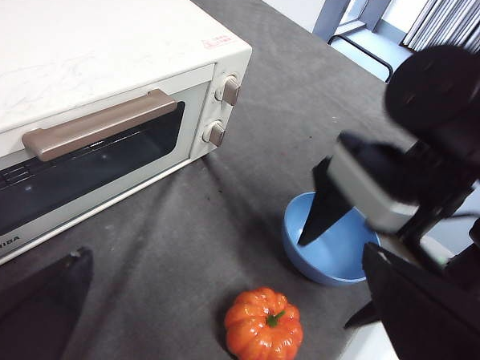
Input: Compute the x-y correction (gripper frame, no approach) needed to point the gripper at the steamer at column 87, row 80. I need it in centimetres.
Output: 12.6 centimetres left and 3.0 centimetres up
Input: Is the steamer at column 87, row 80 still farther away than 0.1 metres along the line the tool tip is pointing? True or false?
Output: true
